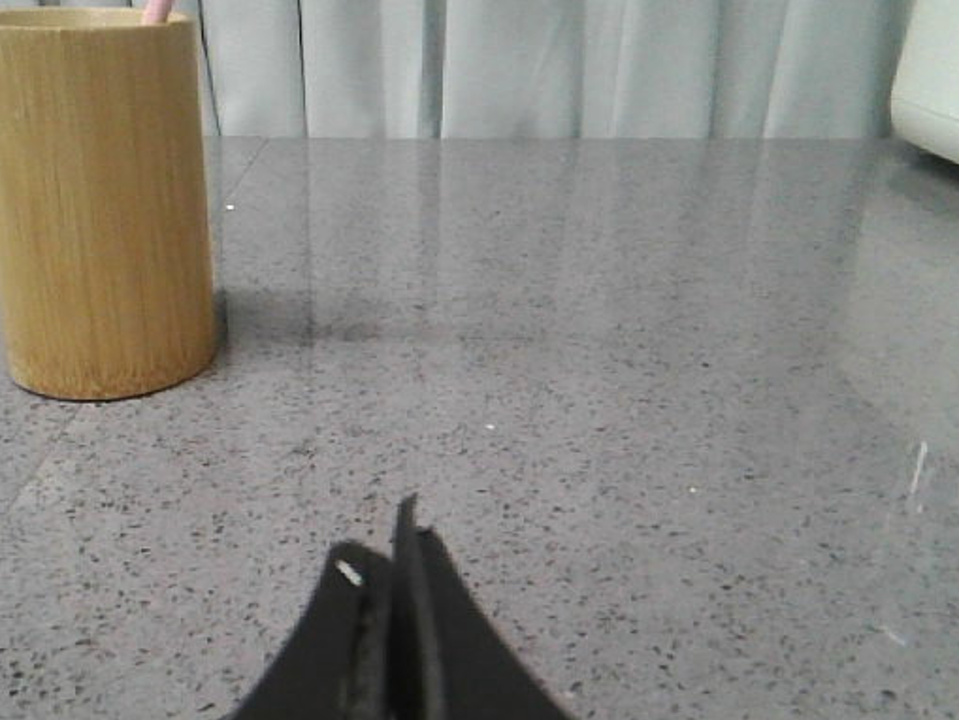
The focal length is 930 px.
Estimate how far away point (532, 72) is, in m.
0.73
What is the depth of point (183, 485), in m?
0.29
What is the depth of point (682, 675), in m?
0.22
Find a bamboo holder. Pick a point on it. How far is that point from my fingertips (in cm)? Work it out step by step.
Where the fingertips would meet: pixel (394, 609), depth ~ 11.7 cm
Bamboo holder: pixel (97, 198), depth ~ 31.2 cm
Ahead = object depth - fingertip depth = 31.2 - 11.7 = 19.5 cm
Right of the fingertips ~ -9.5 cm
Down from the fingertips ~ -8.4 cm
Total distance = sqrt(ahead**2 + right**2 + down**2) = sqrt(19.5**2 + (-9.5)**2 + (-8.4)**2) = 23.3 cm
